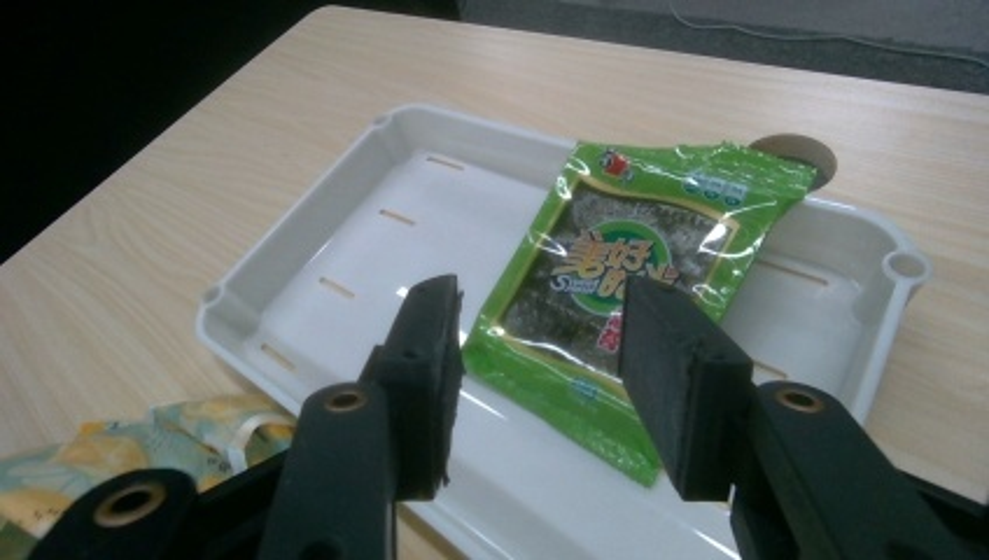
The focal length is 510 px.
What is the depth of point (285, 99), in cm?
49.3
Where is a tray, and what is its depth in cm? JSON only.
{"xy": [416, 213], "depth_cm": 35.1}
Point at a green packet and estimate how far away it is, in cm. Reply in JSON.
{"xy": [663, 215], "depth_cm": 24.5}
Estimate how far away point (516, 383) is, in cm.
25.1
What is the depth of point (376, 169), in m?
0.368
